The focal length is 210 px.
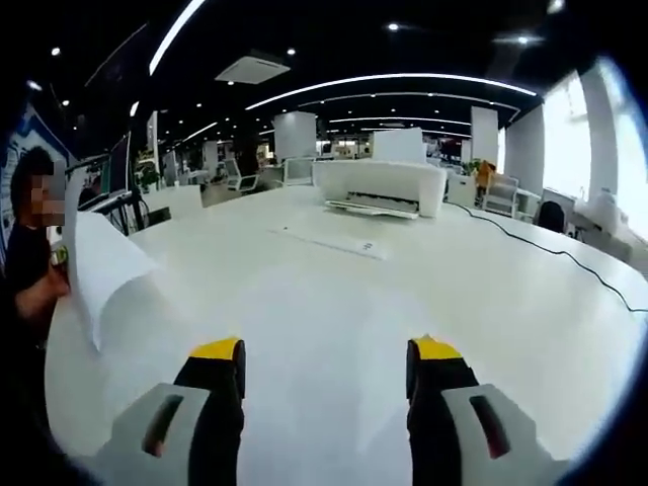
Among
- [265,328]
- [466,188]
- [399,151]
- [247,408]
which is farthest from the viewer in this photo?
[466,188]

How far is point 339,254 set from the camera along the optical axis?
14.67 inches

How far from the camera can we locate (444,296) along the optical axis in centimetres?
24.4

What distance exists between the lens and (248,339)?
0.189m

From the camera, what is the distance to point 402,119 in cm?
487.5

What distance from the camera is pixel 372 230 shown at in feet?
1.575

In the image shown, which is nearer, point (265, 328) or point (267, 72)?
point (265, 328)

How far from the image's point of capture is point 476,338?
169mm

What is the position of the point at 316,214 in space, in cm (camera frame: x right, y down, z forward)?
(-2.5, -9.2, 61.3)

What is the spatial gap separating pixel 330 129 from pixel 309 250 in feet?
19.872

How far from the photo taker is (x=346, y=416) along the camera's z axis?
11.6 cm

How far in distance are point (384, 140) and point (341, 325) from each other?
32.75 inches

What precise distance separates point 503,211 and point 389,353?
9.856ft

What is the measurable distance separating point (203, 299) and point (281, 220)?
35.2cm

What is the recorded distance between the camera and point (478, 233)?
46.4 cm

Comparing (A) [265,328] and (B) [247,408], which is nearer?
(B) [247,408]

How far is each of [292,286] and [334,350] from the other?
0.401 ft

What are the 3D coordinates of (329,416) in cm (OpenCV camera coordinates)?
(0.3, 12.3, 11.7)

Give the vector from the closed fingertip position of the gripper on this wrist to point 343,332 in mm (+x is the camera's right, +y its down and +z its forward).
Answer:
(8, 32, 74)

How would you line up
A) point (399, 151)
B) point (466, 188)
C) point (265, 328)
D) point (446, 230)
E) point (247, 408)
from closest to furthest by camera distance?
point (247, 408) < point (265, 328) < point (446, 230) < point (399, 151) < point (466, 188)

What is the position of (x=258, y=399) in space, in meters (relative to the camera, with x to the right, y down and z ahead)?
(-0.051, 0.119, 0.128)

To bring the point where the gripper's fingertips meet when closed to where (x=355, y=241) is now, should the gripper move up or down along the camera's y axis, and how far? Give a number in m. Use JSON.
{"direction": "up", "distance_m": 0.064}

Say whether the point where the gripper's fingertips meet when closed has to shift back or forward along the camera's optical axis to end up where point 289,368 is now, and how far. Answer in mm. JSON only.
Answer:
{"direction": "forward", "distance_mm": 32}

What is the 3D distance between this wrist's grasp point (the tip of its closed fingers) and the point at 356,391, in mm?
61

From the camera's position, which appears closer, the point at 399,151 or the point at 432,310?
the point at 432,310

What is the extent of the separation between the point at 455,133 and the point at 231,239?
6.453 m

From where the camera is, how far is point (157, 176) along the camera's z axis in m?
2.398
